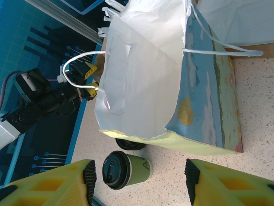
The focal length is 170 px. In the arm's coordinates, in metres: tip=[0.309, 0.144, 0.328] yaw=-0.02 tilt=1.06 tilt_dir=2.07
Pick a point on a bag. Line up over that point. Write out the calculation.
Bag: pixel (205, 98)
Where the gripper would land: (253, 172)
Error right in the image ≈ -0.002 m
Error up in the image ≈ 0.088 m
Image right, in the arm's axes = (cos(yaw), sin(yaw)) = (cos(-0.02), sin(-0.02)) = (1.000, -0.020)
Image up, in the arm's axes = (-sin(yaw), cos(yaw)) = (0.020, 1.000)
Move = error right · image right + error up · image up = -0.002 · (1.000, -0.020) + 0.088 · (0.020, 1.000) = (0.000, 0.088) m
Target = tip + move = (0.309, 0.144) + (0.000, 0.088) = (0.309, 0.232) m
Distance to move = √(0.000² + 0.088²) = 0.088 m
Lined up before the move (within 0.02 m)? 0.088 ≥ 0.02, so no
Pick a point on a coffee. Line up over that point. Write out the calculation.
Coffee: pixel (128, 169)
Where the gripper would land: (253, 172)
Error right in the image ≈ -0.224 m
Error up in the image ≈ 0.009 m
Image right, in the arm's axes = (cos(yaw), sin(yaw)) = (cos(-0.02), sin(-0.02)) = (1.000, -0.020)
Image up, in the arm's axes = (-sin(yaw), cos(yaw)) = (0.020, 1.000)
Move = error right · image right + error up · image up = -0.224 · (1.000, -0.020) + 0.009 · (0.020, 1.000) = (-0.224, 0.013) m
Target = tip + move = (0.309, 0.144) + (-0.224, 0.013) = (0.085, 0.157) m
Distance to move = √((-0.224)² + 0.013²) = 0.224 m
Lined up before the move (within 0.02 m)? 0.224 ≥ 0.02, so no
